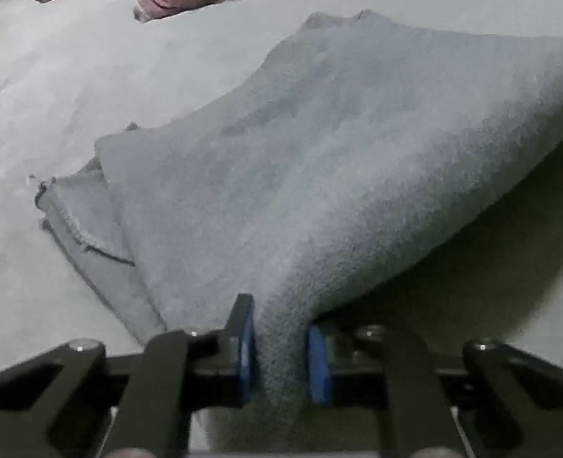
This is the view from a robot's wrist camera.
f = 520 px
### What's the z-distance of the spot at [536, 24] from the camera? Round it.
14 inches

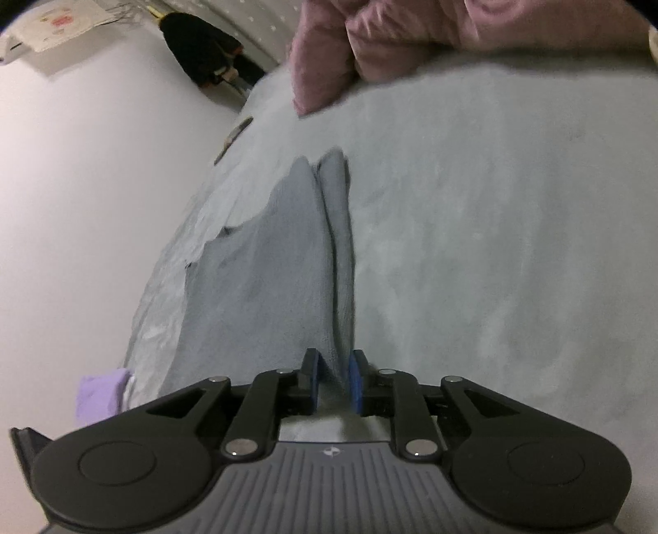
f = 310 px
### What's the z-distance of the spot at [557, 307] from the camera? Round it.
5 inches

